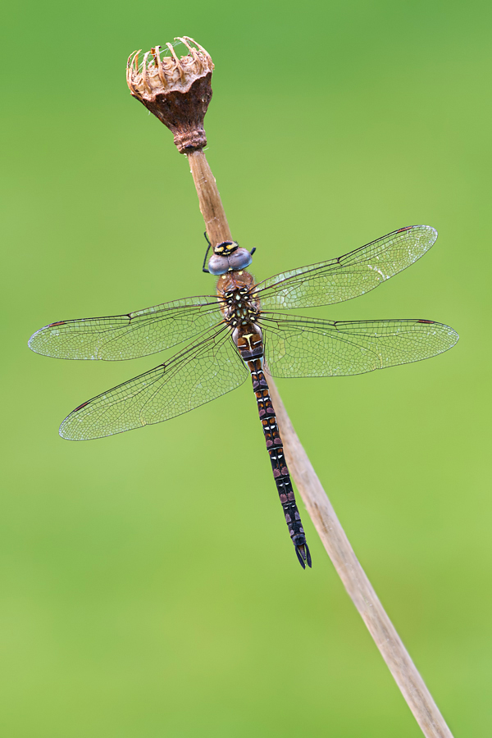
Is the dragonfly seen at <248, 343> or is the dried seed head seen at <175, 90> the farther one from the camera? dragonfly
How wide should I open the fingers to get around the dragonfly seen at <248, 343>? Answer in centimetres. 8.5
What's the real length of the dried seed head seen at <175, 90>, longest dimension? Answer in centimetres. 1.9
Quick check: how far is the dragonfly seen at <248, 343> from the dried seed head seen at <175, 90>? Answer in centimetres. 5.5
